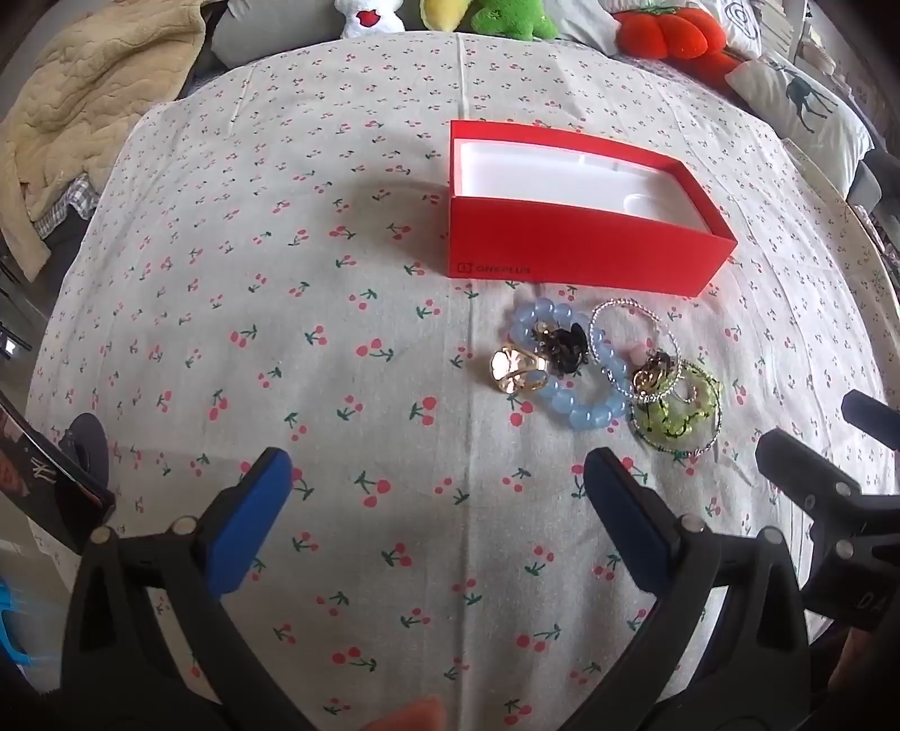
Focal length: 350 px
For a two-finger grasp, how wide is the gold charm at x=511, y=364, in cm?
Best guess: 3.0 cm.
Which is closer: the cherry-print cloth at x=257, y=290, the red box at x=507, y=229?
It's the red box.
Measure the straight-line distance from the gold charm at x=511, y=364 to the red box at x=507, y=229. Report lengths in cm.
Approximately 6.6 cm.
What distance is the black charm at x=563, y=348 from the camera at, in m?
It's roughly 0.169 m from the lens.
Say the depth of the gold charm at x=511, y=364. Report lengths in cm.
Estimated at 16.8 cm.
